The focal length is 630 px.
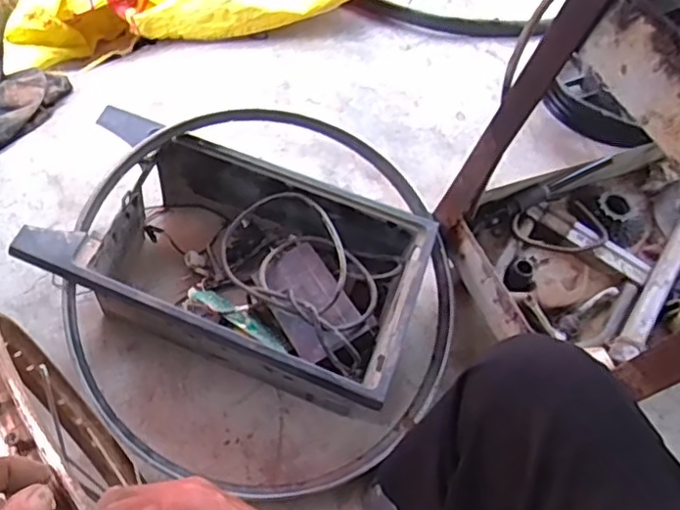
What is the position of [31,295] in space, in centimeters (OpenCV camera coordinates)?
(-46.7, 6.2, 88.6)

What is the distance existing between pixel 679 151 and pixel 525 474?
312 mm

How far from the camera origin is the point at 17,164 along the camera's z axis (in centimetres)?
100.8

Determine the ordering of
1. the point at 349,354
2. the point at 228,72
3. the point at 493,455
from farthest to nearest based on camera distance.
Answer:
the point at 228,72 → the point at 349,354 → the point at 493,455

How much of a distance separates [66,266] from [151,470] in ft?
0.91

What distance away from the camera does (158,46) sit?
1251 millimetres

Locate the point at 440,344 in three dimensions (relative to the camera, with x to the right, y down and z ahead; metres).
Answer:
(0.132, 0.123, 0.909)

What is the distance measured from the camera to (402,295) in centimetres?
83.4

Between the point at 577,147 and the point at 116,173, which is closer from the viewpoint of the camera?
the point at 116,173

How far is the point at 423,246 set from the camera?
0.87 meters

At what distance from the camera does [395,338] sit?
2.571 feet

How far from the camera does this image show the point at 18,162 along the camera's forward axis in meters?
1.01

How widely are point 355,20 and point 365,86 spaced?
0.20 metres

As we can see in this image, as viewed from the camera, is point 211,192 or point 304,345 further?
point 211,192

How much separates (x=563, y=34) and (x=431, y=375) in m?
0.46

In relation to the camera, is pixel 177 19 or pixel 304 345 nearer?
pixel 304 345

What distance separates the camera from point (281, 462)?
2.773 feet

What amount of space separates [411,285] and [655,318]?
33.5 centimetres

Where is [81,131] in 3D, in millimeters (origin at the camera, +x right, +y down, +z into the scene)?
(-466, -223, 1067)

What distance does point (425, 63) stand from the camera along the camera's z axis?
50.26 inches

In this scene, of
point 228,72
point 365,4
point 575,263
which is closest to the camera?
point 575,263

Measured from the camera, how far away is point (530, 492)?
423 millimetres

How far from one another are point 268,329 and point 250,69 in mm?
558
